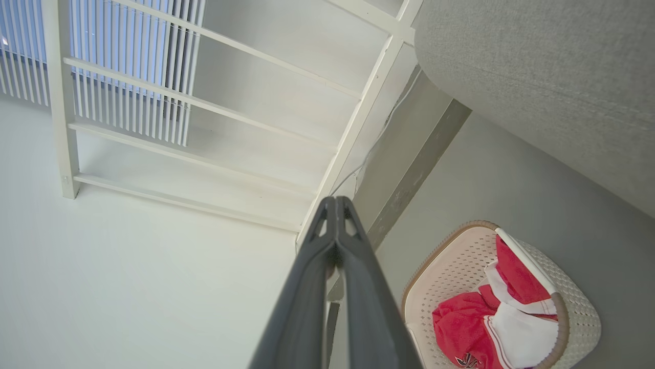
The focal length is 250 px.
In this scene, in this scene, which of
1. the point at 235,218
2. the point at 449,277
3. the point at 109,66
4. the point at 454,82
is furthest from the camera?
the point at 235,218

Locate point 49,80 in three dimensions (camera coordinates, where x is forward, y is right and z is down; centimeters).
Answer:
(64.5, -76.8, -28.3)

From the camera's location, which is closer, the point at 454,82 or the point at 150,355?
the point at 454,82

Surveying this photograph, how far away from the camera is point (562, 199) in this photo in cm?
41.2

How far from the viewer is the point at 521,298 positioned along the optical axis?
0.368 meters

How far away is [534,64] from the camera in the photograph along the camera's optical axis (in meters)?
0.189

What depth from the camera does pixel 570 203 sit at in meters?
0.398

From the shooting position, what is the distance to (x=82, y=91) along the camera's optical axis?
2.432ft

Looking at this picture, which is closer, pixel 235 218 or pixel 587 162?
pixel 587 162

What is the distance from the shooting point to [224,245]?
96.5cm

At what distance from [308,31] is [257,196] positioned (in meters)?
0.649

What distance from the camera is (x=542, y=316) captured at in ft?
1.168

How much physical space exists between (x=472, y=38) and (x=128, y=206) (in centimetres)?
109.1

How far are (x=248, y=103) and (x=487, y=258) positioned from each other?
3.018 ft

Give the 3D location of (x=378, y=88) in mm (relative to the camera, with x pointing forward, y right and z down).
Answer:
(754, 154, -285)

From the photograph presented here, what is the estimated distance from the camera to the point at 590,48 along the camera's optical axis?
14.7 centimetres

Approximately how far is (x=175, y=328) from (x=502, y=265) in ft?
3.300

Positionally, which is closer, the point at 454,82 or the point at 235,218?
the point at 454,82

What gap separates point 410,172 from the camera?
2.495 feet

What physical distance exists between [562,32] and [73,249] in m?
1.235

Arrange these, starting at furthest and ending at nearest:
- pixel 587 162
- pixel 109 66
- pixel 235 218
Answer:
pixel 235 218 → pixel 109 66 → pixel 587 162

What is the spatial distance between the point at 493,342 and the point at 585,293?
151 mm

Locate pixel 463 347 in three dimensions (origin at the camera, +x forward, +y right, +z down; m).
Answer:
(0.414, 0.229, 0.278)
